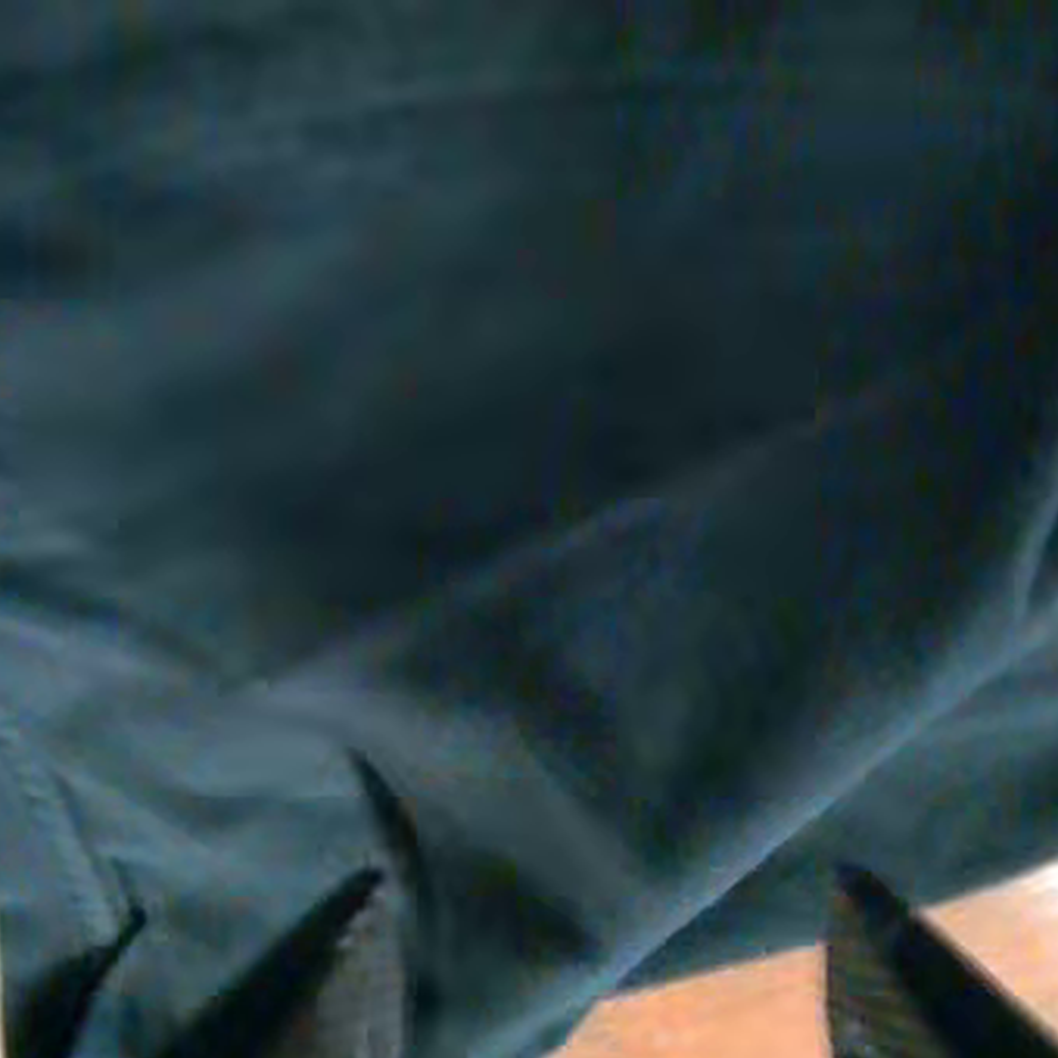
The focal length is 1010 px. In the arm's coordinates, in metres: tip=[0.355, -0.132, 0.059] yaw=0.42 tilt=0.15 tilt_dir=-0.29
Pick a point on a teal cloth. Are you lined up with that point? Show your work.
Teal cloth: pixel (648, 468)
Spot straight below the gripper: (567, 552)
Error right in the picture ≈ 0.012 m
Error up in the picture ≈ 0.012 m
Picture right, in the arm's axes = (cos(yaw), sin(yaw)) = (cos(0.42), sin(0.42)) = (0.913, 0.408)
Picture up, in the arm's axes = (-sin(yaw), cos(yaw)) = (-0.408, 0.913)
Move = error right × picture right + error up × picture up = 0.012 × (0.913, 0.408) + 0.012 × (-0.408, 0.913) = (0.006, 0.016) m
Target = tip + move = (0.355, -0.132) + (0.006, 0.016) = (0.361, -0.116) m
Length of the move = √(0.006² + 0.016²) = 0.017 m
Lined up (within 0.02 m)? 0.017 < 0.02, so yes
